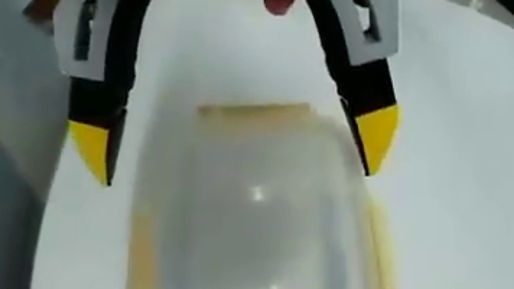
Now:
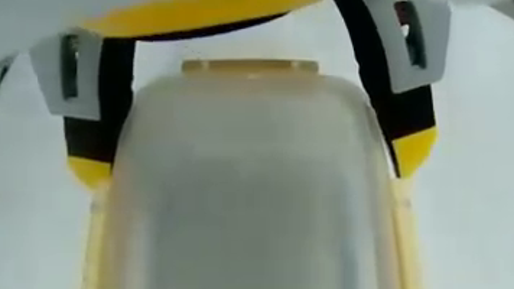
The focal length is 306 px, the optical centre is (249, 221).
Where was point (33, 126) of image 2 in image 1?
[167, 75]
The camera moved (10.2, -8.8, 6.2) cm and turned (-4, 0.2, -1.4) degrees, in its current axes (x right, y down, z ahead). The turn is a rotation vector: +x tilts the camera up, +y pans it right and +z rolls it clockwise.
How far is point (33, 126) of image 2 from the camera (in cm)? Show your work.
Match in image 1: (167, 75)
Lens distortion: too large to triangulate
Depth by eye: about 20.2 cm
